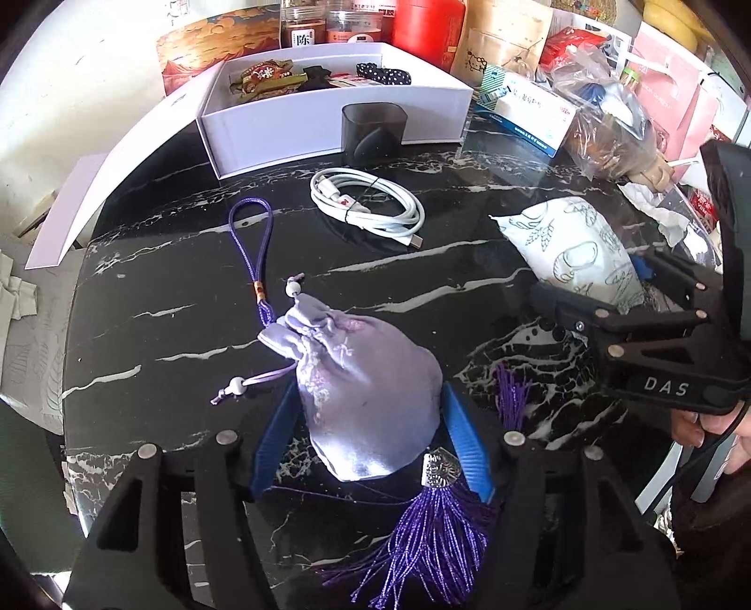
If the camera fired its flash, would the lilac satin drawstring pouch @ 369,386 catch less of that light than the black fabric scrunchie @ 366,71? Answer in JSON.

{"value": "no"}

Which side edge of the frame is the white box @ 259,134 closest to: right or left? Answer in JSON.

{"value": "left"}

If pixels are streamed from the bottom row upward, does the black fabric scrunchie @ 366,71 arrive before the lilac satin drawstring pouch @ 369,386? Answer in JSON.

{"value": "no"}

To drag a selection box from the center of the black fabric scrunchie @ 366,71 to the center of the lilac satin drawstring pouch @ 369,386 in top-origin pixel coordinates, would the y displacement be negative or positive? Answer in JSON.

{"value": "positive"}

